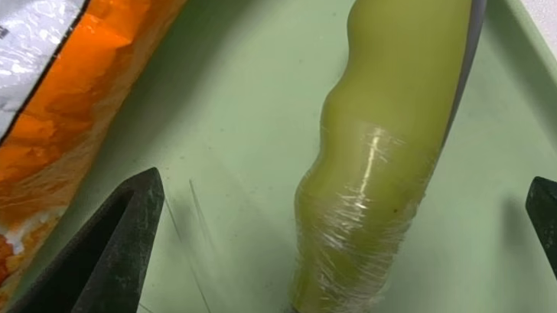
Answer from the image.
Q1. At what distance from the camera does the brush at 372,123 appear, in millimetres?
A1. The brush at 372,123 sits about 106 millimetres away.

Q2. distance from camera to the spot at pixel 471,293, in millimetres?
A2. Depth: 147 millimetres.

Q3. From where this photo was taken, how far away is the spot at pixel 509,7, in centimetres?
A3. It's about 12.9 centimetres away.

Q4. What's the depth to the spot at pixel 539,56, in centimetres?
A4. I'd say 13.0 centimetres.

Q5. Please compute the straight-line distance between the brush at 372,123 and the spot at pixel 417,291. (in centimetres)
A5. Somewhere around 7.0 centimetres.

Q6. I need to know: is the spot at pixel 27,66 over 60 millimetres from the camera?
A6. Yep

